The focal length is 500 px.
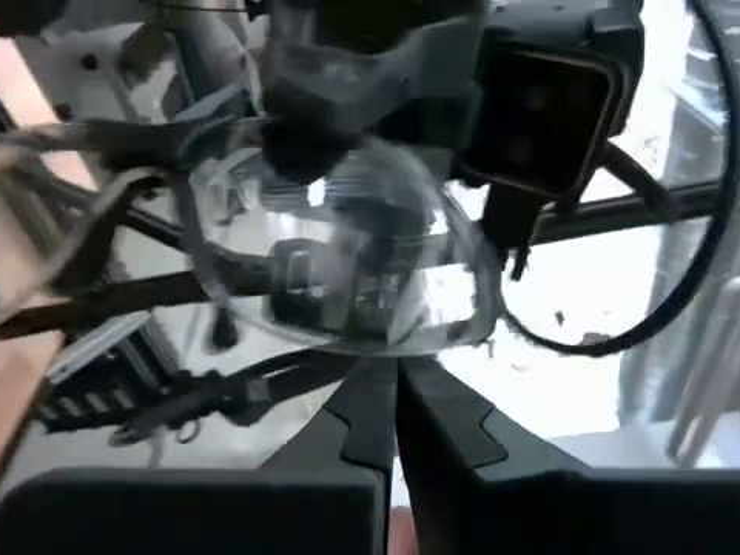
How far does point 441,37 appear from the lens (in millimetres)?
138

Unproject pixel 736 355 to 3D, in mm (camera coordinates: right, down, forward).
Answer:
(2022, 431, 2806)

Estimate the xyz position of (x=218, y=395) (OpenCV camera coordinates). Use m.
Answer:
(-0.244, 0.189, 0.789)

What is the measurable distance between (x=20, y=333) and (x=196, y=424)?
0.35m

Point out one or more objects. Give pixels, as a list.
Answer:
- clear lens (386, 293)

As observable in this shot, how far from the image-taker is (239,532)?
0.04 m

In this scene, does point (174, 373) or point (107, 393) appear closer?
point (107, 393)

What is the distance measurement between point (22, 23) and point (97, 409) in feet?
1.79

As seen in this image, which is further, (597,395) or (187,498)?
(597,395)

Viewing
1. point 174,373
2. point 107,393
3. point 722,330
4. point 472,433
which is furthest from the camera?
point 722,330

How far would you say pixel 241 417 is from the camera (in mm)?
799

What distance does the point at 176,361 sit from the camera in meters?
0.83

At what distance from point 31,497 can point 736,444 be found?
12.806ft

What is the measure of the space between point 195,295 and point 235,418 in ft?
0.89

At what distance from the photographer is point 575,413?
11.563 ft

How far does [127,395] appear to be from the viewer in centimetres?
74.1

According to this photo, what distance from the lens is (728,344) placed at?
2793mm

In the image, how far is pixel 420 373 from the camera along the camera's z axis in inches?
3.48
